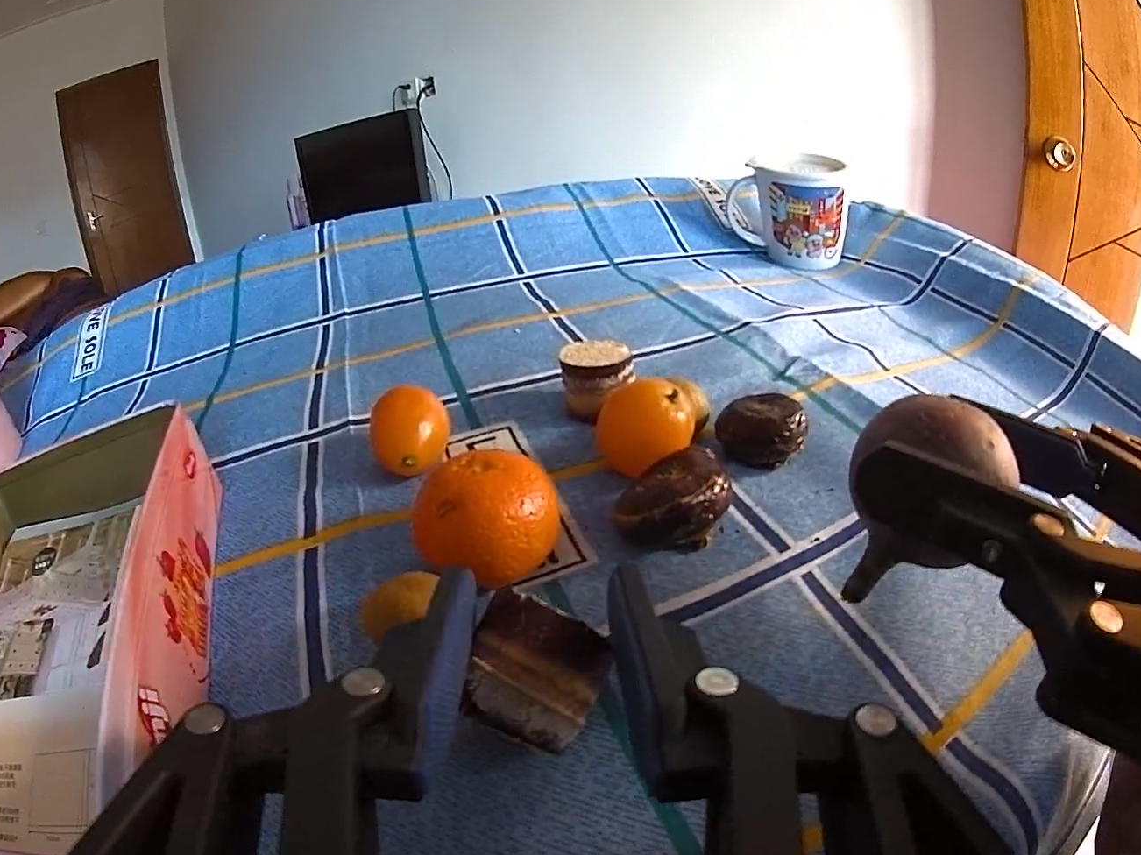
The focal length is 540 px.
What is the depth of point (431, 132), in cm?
155.5
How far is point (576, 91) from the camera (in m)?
1.19
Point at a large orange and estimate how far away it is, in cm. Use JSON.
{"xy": [485, 512], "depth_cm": 15.3}
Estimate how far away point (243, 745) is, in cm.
6.4
